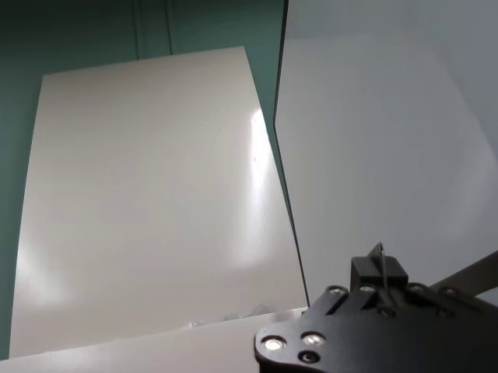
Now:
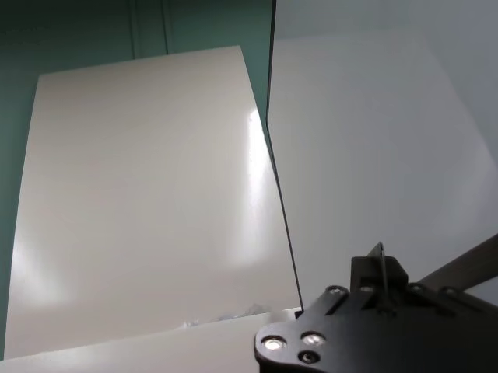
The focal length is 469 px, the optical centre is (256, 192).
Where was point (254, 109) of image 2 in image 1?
[257, 110]
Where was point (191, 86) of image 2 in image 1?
[195, 87]
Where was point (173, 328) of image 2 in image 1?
[178, 328]
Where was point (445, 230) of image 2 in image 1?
[467, 227]
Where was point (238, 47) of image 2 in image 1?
[242, 47]
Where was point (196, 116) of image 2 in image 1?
[200, 116]
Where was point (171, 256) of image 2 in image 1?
[175, 256]
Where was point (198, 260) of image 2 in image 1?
[202, 260]
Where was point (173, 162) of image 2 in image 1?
[177, 163]
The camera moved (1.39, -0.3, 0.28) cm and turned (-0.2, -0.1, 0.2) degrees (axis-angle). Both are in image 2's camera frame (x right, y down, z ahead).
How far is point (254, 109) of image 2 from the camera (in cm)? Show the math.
Same point in image 1: (257, 110)
Lens distortion: small
Without the rotation = (257, 110) rotated by (0.2, 0.1, -0.2) degrees = (258, 108)
Parallax in x = 258 - 254 = 4 px, too small to triangulate
Estimated depth ≈ 168.1 cm
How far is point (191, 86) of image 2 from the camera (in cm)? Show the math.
Same point in image 1: (195, 87)
Lens distortion: small
Without the rotation = (195, 87) rotated by (0.2, 0.1, -0.2) degrees = (195, 86)
Parallax in x = 195 - 191 = 4 px, too small to triangulate
Estimated depth ≈ 175.6 cm
